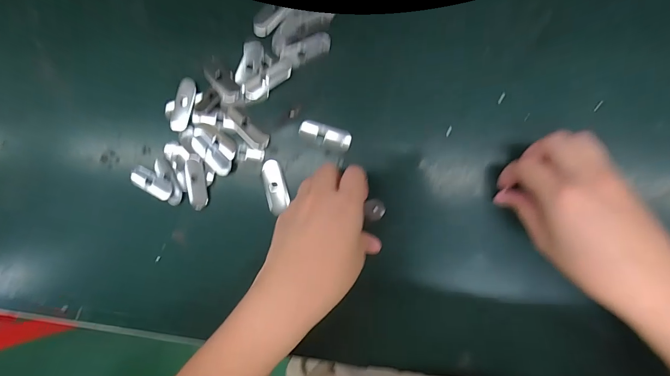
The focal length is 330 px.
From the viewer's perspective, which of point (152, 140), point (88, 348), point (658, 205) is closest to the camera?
point (658, 205)

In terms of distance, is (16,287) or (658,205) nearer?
(658,205)

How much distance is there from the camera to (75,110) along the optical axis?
360 mm

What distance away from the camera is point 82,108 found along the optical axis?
0.36m

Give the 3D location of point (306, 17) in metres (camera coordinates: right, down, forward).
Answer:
(-0.028, -0.164, 0.320)

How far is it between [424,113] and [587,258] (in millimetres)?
181

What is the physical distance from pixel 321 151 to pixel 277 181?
0.172 feet

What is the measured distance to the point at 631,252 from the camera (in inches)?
8.05

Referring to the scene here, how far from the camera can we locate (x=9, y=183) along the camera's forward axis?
38.2 cm

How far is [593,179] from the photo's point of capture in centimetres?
21.8

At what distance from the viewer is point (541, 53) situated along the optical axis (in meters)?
0.30

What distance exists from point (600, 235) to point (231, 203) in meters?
0.30

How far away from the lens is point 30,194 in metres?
0.38

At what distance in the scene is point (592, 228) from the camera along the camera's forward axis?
210 millimetres

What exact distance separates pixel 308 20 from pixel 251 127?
0.12 meters

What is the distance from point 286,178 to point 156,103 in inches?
6.21

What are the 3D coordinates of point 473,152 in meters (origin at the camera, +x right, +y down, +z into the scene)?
(0.131, -0.033, 0.316)

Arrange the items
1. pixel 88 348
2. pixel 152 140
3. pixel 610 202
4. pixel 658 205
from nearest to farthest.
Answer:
pixel 610 202, pixel 658 205, pixel 152 140, pixel 88 348

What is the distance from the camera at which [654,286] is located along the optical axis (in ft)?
0.66

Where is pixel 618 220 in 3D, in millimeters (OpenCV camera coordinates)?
(176, 21, 207)

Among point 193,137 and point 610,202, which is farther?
point 193,137

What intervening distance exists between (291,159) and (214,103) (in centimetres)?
9.6
